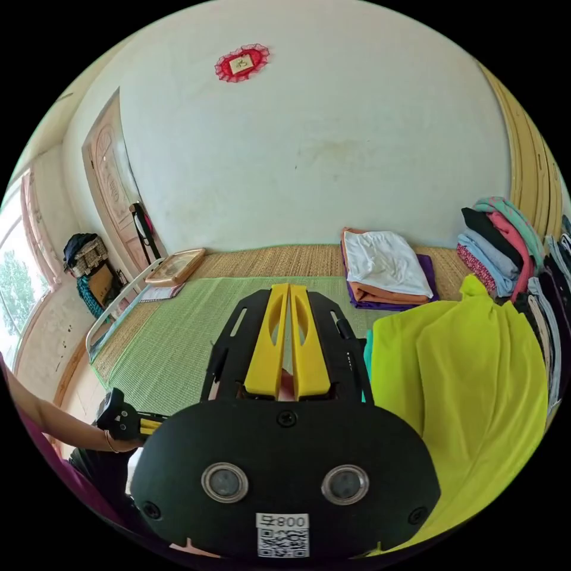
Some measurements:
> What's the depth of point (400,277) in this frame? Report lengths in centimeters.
43.9 centimeters
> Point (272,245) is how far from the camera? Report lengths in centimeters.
88.3 centimeters
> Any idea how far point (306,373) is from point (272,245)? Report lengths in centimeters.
86.7 centimeters
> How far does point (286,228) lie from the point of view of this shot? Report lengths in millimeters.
804 millimeters
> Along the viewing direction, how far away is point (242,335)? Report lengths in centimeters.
7.8 centimeters
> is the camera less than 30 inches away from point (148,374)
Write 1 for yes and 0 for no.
1
